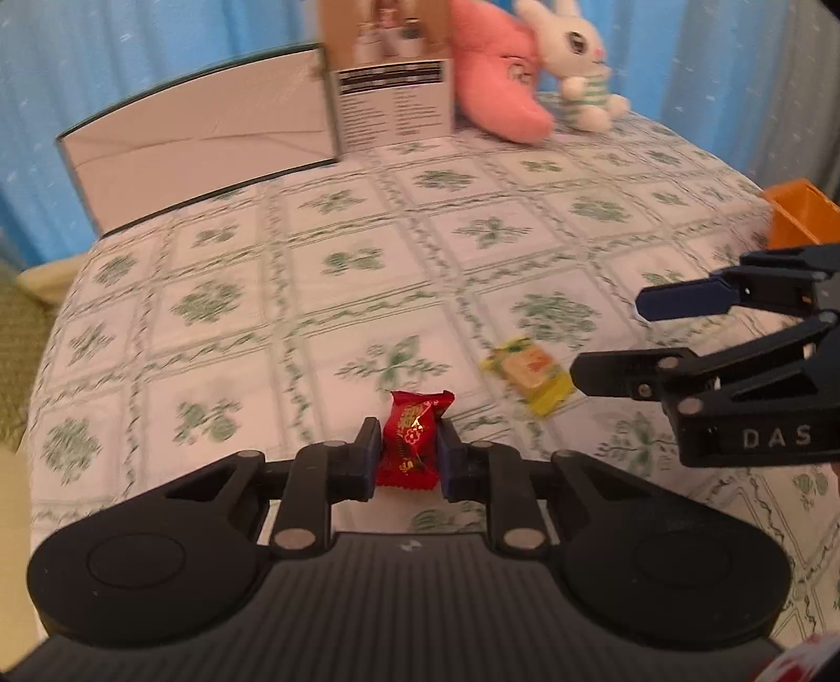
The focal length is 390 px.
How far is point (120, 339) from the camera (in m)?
0.215
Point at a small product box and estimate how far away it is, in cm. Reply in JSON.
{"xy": [389, 55], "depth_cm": 31.8}
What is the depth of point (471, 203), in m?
0.297
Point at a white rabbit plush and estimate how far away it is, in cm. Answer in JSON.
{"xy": [573, 53], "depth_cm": 33.9}
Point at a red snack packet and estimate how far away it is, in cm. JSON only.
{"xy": [409, 458], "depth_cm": 13.5}
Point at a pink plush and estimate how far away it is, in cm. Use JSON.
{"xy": [494, 48], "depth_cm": 35.3}
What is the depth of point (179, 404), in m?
0.185
